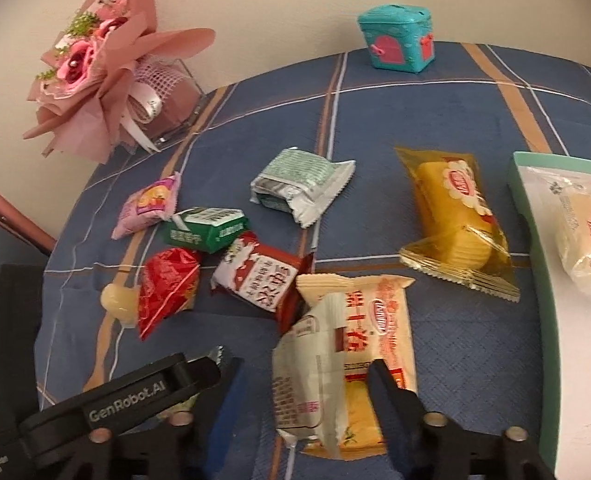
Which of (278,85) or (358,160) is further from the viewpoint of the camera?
(278,85)

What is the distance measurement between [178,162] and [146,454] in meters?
0.380

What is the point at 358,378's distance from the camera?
120 mm

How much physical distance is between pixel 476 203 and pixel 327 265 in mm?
108

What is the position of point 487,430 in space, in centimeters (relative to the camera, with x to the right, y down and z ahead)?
(10.6, 9.8, 10.2)

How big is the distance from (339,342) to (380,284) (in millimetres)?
58

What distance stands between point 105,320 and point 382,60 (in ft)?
1.538

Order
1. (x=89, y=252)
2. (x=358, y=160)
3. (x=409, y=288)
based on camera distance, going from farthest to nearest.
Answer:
(x=89, y=252), (x=358, y=160), (x=409, y=288)

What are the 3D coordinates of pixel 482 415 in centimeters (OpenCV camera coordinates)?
(10.3, 9.1, 10.8)

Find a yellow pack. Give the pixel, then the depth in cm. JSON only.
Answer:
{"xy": [458, 222], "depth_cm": 13.1}

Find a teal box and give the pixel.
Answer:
[397,39]

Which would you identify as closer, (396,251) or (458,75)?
(396,251)

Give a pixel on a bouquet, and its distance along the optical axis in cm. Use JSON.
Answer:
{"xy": [114, 83], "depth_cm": 27.2}

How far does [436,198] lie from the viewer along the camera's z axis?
145mm

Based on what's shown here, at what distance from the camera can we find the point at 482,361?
0.409 feet

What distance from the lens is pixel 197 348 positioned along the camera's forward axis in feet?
0.655

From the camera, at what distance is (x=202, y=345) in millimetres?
200

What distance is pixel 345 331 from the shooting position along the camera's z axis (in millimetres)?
104

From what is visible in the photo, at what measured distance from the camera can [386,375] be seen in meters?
0.093

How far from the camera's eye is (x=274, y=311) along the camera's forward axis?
16.8 cm
